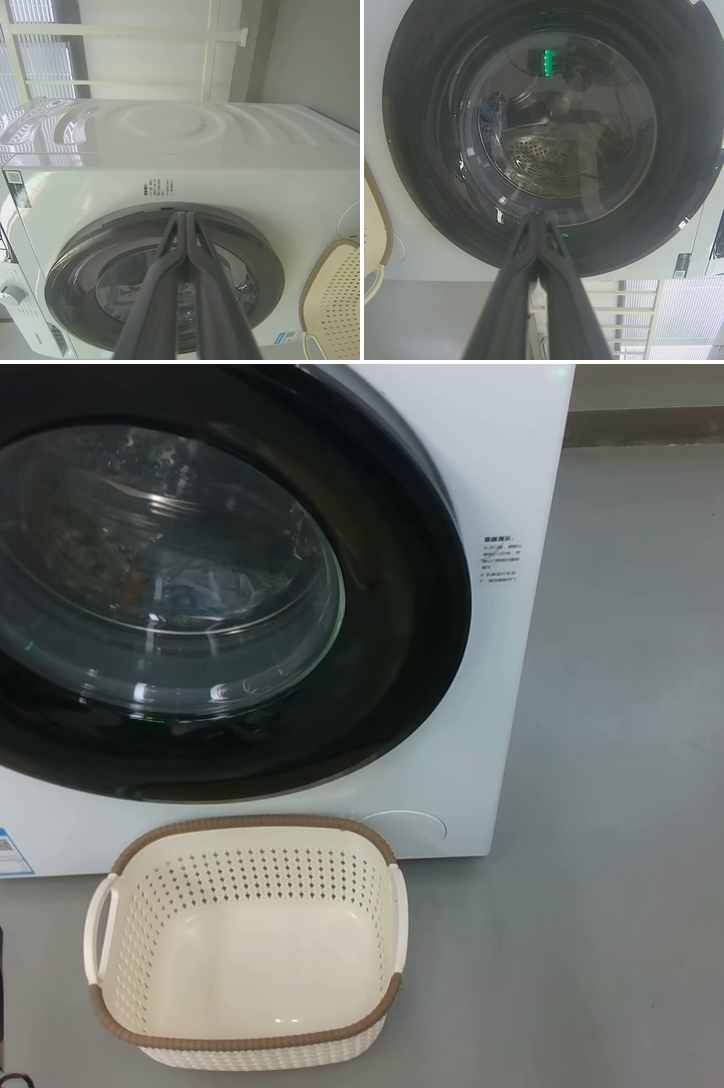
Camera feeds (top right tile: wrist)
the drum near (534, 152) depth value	0.41 m
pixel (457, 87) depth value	0.35 m
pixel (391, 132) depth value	0.36 m
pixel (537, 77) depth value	0.36 m
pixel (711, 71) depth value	0.29 m
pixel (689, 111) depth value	0.32 m
